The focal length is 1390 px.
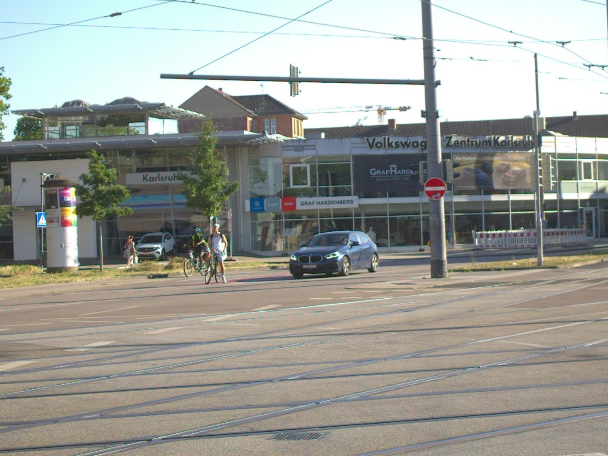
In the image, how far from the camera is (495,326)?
20726 mm

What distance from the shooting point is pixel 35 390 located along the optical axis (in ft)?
45.8

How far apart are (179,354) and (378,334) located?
3455 millimetres

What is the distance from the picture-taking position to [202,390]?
1343cm

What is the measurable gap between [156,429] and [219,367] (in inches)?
191

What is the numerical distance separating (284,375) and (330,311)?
38.0 feet

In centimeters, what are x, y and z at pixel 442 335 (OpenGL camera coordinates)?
(193, -148, -1934)

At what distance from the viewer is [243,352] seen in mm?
17499

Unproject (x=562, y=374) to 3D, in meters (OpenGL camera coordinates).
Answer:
(2.57, -1.44, -13.83)

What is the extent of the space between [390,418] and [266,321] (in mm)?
12504

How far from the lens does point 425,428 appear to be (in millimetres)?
10459

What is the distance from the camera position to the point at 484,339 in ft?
59.6

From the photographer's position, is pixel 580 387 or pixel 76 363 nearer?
pixel 580 387

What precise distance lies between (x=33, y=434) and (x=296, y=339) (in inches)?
350

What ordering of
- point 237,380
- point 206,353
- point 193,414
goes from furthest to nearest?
point 206,353
point 237,380
point 193,414

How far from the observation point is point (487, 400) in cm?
1194

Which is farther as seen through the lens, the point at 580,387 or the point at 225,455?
the point at 580,387

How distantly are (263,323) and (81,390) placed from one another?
31.3 ft

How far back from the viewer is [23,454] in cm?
971

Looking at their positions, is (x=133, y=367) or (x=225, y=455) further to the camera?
(x=133, y=367)

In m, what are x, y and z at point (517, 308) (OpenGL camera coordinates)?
(3.82, -1.43, -24.91)

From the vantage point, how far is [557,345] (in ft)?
55.9

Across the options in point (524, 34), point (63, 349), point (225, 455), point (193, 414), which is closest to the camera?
point (225, 455)
